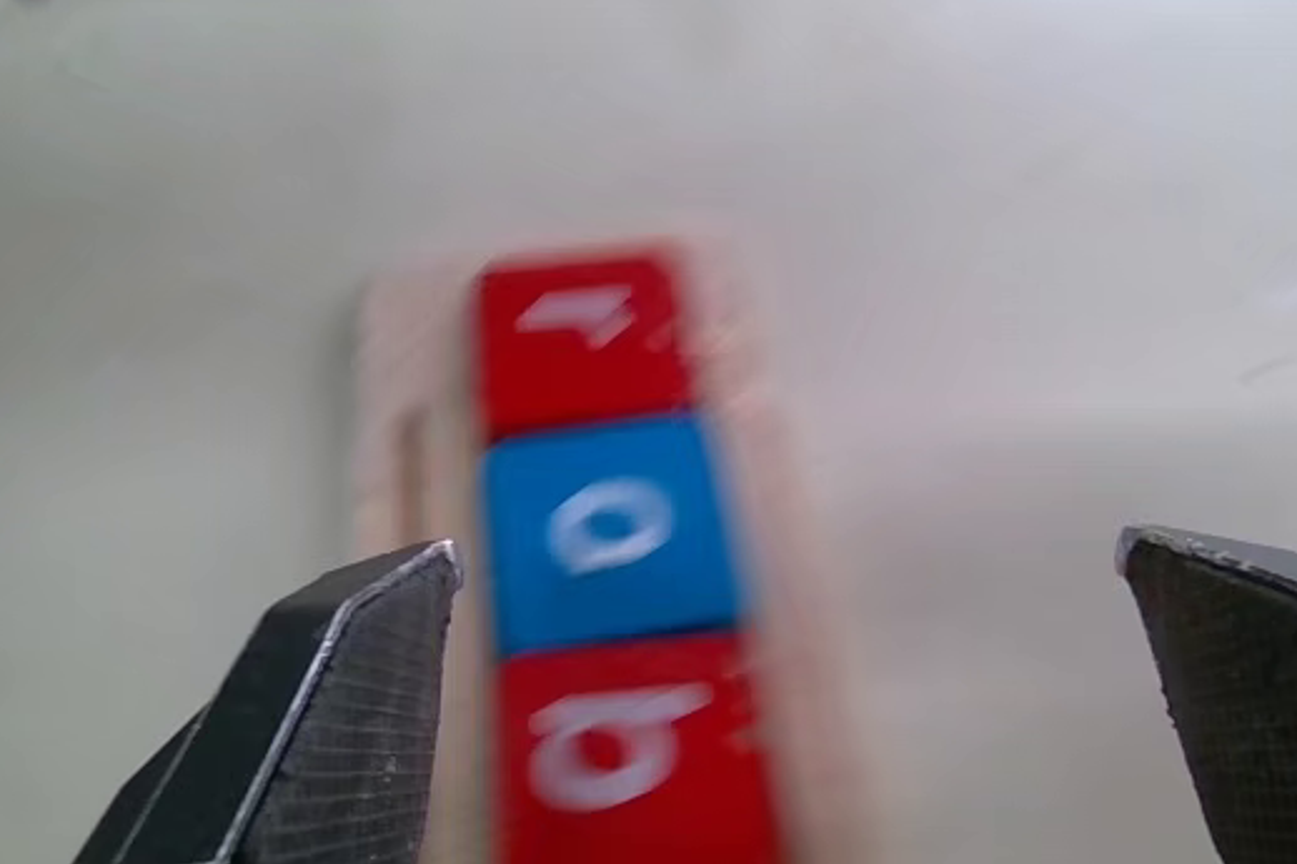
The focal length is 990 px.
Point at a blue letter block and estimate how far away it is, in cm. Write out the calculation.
Position in the image: (607, 527)
Endpoints: (492, 546), (721, 518)
Apparent size = sqrt((721 - 492)^2 + (546 - 518)^2) = 231 px
Actual size: about 3.1 cm
Distance from the camera = focal length * actual size / apparent size = 990 * 3.1 / 231 = 13.3 cm
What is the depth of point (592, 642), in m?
0.125
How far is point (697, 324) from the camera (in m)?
0.163
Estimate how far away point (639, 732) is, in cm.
11.9
